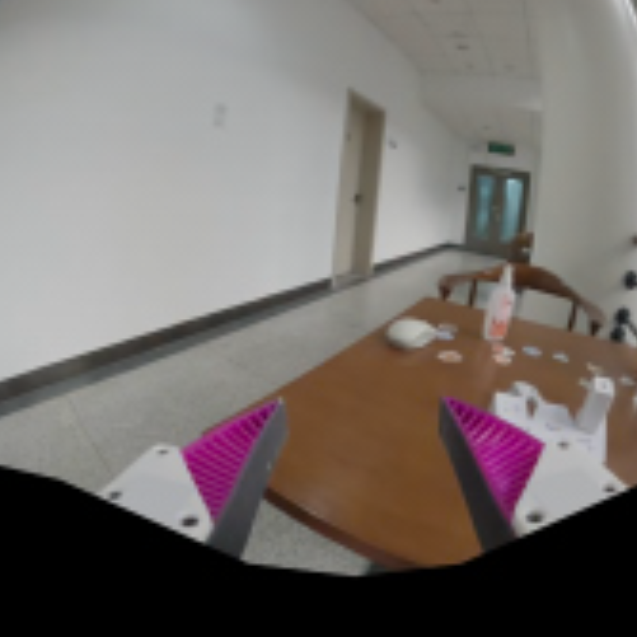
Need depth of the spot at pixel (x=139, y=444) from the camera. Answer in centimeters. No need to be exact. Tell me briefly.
The spot at pixel (x=139, y=444) appears at a camera distance of 111 centimeters.
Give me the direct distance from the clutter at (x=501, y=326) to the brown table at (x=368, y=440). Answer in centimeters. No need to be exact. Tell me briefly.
As the crow flies, the clutter at (x=501, y=326) to the brown table at (x=368, y=440) is 39 centimeters.
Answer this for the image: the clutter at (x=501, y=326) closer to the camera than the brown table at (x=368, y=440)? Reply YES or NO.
NO
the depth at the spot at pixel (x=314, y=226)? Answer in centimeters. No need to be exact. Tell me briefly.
Looking through the camera, the spot at pixel (x=314, y=226) is about 300 centimeters away.
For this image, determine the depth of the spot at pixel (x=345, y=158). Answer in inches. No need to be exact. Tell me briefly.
The z-distance from the camera to the spot at pixel (x=345, y=158) is 133 inches.
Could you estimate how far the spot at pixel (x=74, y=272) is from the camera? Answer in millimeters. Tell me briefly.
The spot at pixel (x=74, y=272) appears at a camera distance of 1372 millimeters.
